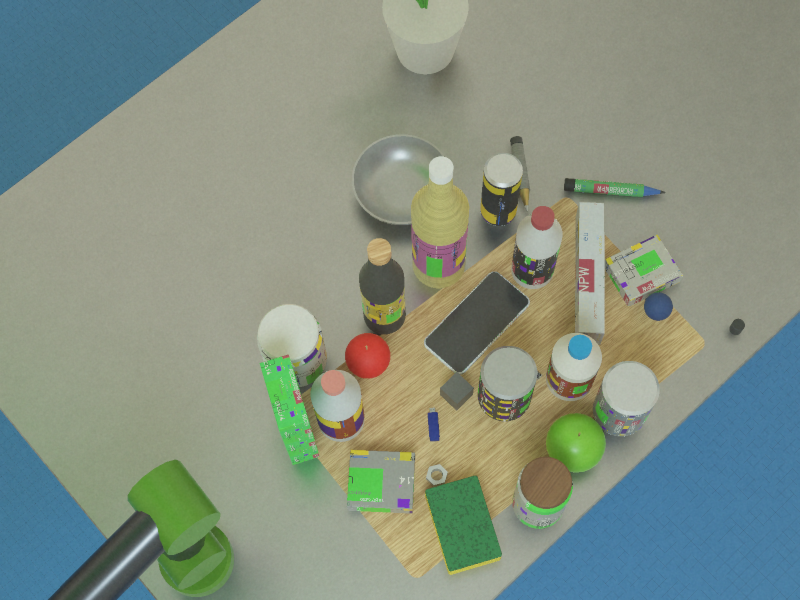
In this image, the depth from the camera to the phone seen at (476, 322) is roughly 1.79 meters.
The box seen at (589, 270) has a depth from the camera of 1.78 meters.
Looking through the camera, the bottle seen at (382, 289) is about 1.66 meters away.
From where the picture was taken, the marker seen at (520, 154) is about 1.88 meters away.
